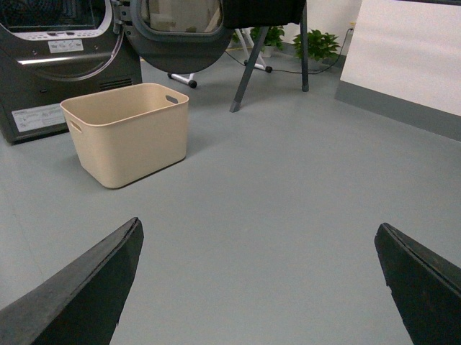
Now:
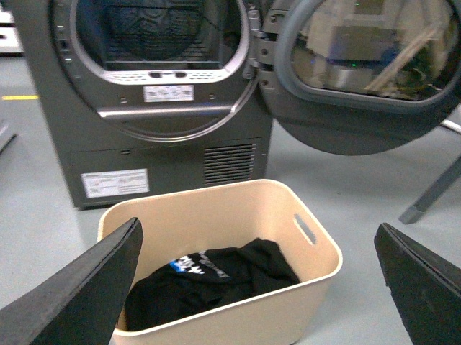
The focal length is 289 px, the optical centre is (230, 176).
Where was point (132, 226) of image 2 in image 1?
on the gripper
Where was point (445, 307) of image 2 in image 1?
on the gripper
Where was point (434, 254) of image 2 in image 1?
on the gripper
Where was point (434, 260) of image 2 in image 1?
on the gripper
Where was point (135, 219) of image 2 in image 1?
on the gripper
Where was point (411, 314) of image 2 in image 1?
on the gripper
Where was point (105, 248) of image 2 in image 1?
on the gripper
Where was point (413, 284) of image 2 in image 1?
on the gripper
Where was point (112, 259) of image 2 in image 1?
on the gripper
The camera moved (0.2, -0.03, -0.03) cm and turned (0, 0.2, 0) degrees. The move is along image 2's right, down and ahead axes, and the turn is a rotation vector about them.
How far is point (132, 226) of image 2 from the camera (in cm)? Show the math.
In image 1: it moves with the camera, so can't triangulate
Depth ≈ 9.3 cm
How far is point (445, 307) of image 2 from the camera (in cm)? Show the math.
In image 1: it moves with the camera, so can't triangulate
Depth ≈ 7.2 cm
